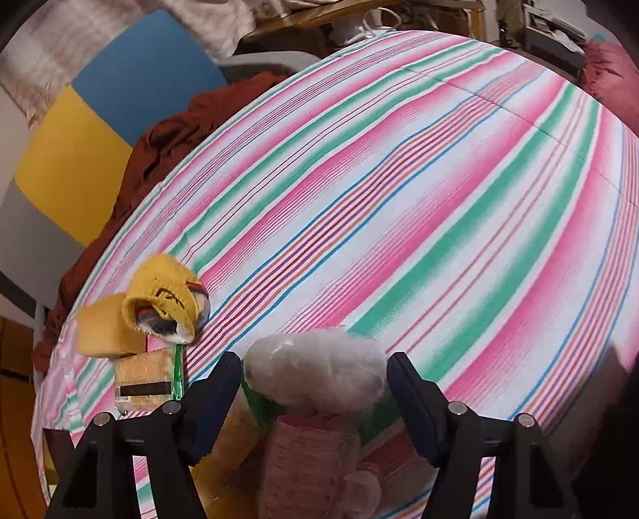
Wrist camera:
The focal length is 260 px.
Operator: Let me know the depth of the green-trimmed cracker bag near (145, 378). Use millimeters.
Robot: 158 millimeters
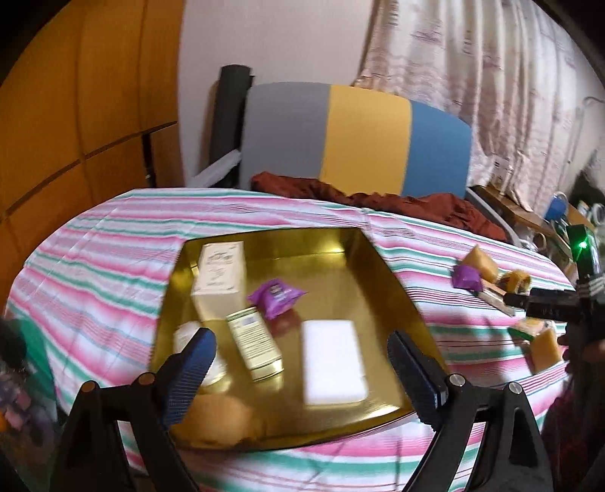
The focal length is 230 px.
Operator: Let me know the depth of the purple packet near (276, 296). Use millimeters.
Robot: 268 millimeters
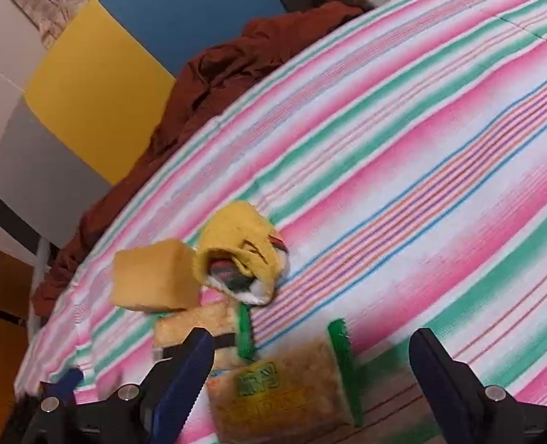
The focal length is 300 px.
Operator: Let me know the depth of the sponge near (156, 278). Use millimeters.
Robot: 228 millimeters
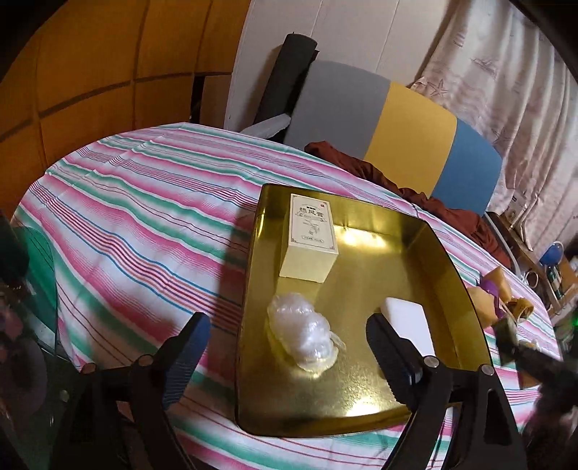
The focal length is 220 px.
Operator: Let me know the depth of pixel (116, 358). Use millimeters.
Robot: 136 millimeters
